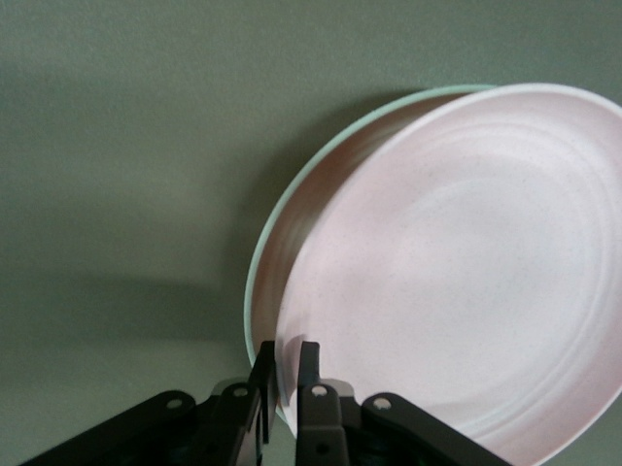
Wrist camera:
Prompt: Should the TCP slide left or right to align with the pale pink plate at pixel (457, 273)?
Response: Right.

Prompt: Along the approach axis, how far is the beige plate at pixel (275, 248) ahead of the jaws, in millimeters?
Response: 12 mm.

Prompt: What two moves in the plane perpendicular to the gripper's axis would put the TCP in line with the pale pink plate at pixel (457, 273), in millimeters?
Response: Right: 81 mm; up: 42 mm.

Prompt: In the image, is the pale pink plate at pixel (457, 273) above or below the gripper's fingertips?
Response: Above.

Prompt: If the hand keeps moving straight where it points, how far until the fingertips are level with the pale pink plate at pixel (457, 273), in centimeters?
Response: 2.5 cm.

